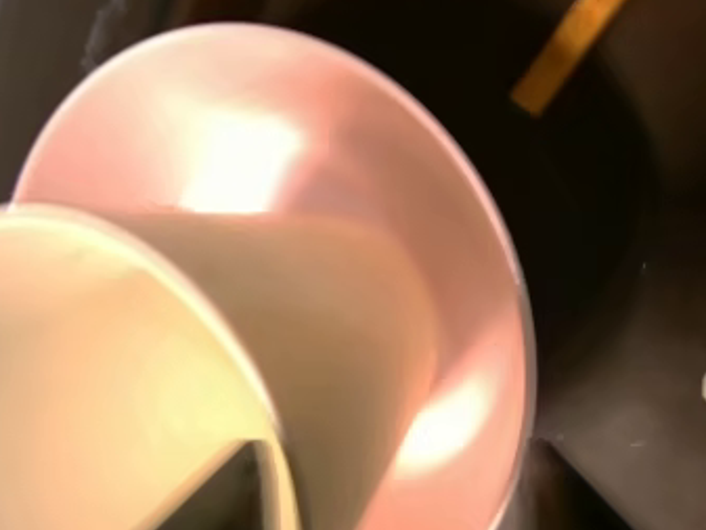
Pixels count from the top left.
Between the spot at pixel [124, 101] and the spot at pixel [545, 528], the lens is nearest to the spot at pixel [545, 528].
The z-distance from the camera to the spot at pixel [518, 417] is 11 centimetres.
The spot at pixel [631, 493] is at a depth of 15 centimetres.
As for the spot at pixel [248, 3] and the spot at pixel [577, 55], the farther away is the spot at pixel [248, 3].
